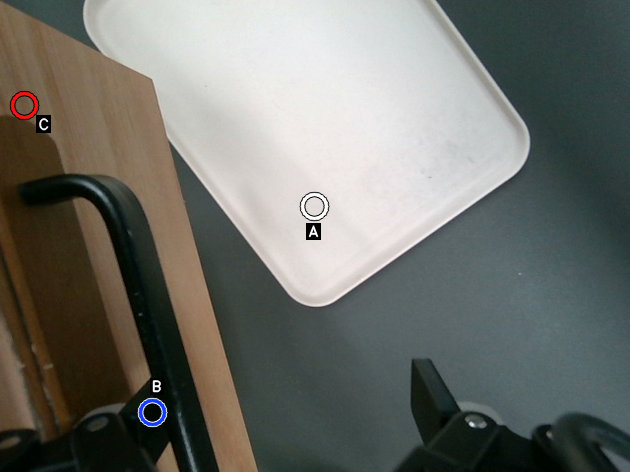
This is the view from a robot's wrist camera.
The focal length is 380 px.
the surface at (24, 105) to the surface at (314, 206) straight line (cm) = 26.5
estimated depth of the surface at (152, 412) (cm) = 11.4
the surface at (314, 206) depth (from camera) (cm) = 37.7
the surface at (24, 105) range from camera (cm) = 13.2
